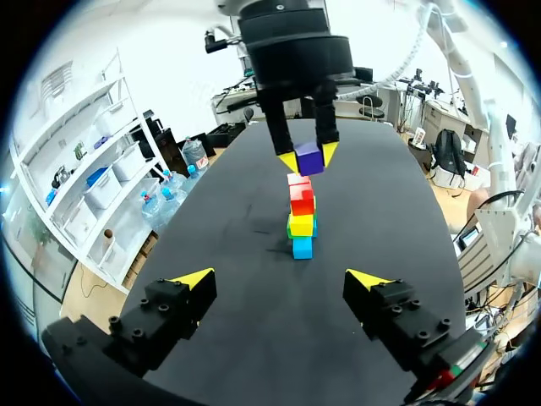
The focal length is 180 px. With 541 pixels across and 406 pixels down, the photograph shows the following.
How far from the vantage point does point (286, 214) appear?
1.211 feet

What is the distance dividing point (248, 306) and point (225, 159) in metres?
0.492

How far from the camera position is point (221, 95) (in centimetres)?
241.4

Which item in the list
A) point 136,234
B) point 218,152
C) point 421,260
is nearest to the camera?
point 421,260

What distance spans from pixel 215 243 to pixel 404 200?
0.432 meters

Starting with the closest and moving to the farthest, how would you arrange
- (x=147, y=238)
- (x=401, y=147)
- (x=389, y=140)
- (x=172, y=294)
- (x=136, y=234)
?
1. (x=172, y=294)
2. (x=401, y=147)
3. (x=389, y=140)
4. (x=136, y=234)
5. (x=147, y=238)

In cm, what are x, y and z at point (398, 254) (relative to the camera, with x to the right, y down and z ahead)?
(21.5, 8.5, 25.9)

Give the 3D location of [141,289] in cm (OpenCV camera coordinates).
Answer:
(-29.8, 18.1, 27.0)

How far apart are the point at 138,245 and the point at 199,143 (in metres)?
1.340

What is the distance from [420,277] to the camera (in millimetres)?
216

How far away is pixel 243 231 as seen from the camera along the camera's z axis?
35.5cm

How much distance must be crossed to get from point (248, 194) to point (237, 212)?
59 millimetres

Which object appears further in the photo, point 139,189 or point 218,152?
point 218,152

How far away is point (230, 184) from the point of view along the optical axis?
0.473 m

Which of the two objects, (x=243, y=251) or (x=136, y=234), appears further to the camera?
(x=136, y=234)

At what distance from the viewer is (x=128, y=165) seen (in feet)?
3.432

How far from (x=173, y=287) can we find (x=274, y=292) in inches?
8.63

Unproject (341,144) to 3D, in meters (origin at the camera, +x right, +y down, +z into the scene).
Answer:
(0.210, -0.211, 0.549)

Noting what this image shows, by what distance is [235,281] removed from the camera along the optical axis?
28.0 centimetres

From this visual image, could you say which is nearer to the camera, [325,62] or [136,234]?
[325,62]

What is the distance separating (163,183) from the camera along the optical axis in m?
1.285

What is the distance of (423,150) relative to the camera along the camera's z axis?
53.11 inches

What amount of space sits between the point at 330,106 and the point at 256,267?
264 millimetres
